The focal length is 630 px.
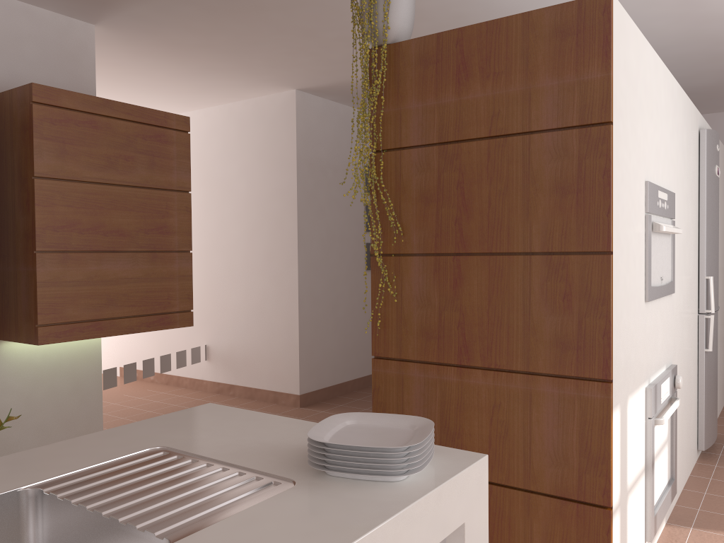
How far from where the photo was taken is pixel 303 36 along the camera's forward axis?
146 inches

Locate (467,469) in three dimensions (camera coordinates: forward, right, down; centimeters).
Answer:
(118, 20, 37)

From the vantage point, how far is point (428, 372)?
232 cm

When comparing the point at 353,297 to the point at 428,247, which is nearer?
the point at 428,247

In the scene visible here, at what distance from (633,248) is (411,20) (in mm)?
1178

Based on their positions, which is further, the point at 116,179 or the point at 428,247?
the point at 116,179

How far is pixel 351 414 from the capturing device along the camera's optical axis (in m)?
1.31

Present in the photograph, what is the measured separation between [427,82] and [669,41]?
2400mm

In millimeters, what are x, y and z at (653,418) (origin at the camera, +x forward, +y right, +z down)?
(2397, 1115, 561)

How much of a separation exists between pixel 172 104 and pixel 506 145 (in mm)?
3964

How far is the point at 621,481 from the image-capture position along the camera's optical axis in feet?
6.78

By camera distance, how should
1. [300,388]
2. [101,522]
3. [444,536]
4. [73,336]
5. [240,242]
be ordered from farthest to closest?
[240,242] → [300,388] → [73,336] → [444,536] → [101,522]

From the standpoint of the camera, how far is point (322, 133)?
5171 mm

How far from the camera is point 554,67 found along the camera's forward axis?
2.02m

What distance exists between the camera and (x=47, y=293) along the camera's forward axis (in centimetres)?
291

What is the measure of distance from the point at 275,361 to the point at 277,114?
6.53ft

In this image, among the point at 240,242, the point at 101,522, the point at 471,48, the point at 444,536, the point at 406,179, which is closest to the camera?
the point at 101,522

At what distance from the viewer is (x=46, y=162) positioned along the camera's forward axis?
2.90m

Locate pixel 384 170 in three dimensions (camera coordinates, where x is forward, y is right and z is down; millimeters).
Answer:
(2406, 88, -387)

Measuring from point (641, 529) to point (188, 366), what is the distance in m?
4.27

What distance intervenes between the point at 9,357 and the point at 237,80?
2522mm

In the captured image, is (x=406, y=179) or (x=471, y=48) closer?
(x=471, y=48)

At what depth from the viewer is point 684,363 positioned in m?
3.19
